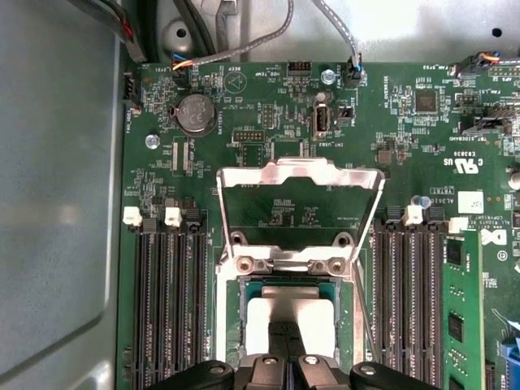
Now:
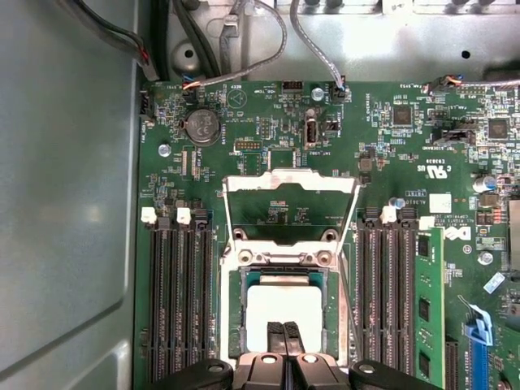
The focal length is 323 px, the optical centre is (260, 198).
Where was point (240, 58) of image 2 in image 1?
[239, 37]
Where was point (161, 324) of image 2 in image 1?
[147, 342]
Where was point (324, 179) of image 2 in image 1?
[340, 172]
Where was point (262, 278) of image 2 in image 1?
[264, 289]
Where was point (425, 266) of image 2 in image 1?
[456, 275]
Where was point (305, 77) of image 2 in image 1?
[313, 57]
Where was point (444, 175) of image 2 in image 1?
[475, 170]
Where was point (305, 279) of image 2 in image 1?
[315, 291]
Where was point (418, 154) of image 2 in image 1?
[444, 146]
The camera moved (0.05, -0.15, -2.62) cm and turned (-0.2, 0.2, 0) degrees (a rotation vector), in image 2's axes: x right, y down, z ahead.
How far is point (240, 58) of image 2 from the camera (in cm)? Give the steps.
Same point in image 1: (239, 37)
Lens distortion: small
Corrected for the turn = (239, 37) rotated by (0.2, -0.2, 0) degrees = (238, 36)
Parallax in y = 36 − 58 = -22 px
Pixels from centre = 36 − 198 = -162 px
Depth = (focal length × move down − pixels from centre × move ahead) / parallax = (323 × (-0.15) − (-162) × (-2.62)) / (-22) = (-48.45 − 424.44) / (-22) = -472.89 / (-22) = 21.5 cm
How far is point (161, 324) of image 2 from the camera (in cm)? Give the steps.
Same point in image 1: (147, 342)
Lens distortion: small
Corrected for the turn = (147, 342) rotated by (0.2, -0.2, 0) degrees = (146, 341)
Parallax in y = 341 − 324 = 17 px
Pixels from centre = 341 − 198 = 143 px
Depth = (focal length × move down − pixels from centre × move ahead) / parallax = (323 × (-0.15) − 143 × (-2.62)) / 17 = (-48.45 − (-374.66)) / 17 = 326.21 / 17 = 19.2 cm
